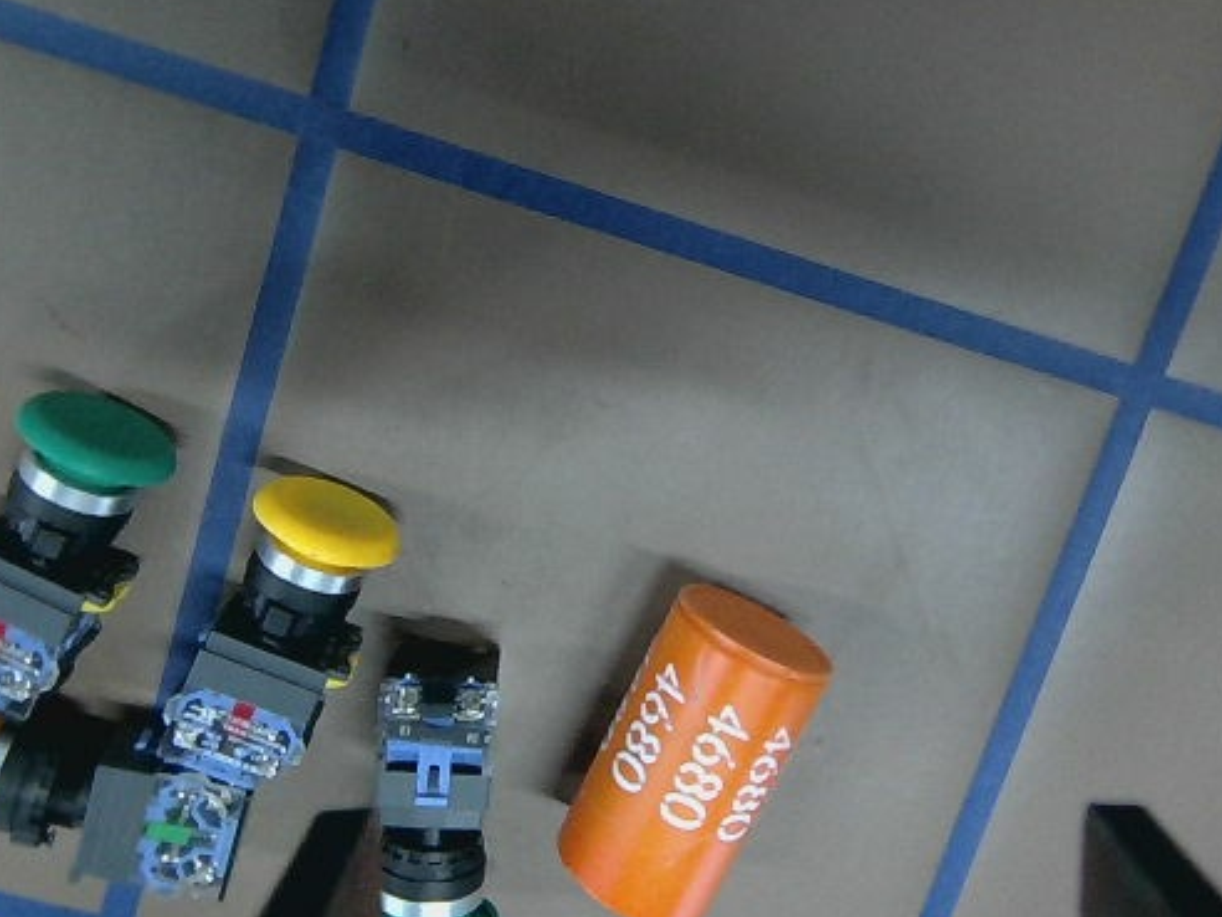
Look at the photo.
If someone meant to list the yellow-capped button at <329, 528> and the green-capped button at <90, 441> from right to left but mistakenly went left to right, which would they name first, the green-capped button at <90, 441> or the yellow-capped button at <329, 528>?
The green-capped button
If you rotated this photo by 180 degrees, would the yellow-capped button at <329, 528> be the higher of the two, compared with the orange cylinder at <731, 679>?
No
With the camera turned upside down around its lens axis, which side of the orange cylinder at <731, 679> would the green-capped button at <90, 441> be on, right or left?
Right
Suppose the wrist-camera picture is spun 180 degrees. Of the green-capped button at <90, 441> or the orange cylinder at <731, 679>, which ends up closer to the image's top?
The orange cylinder
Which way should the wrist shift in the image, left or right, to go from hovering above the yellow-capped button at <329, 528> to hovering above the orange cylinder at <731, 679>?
Right
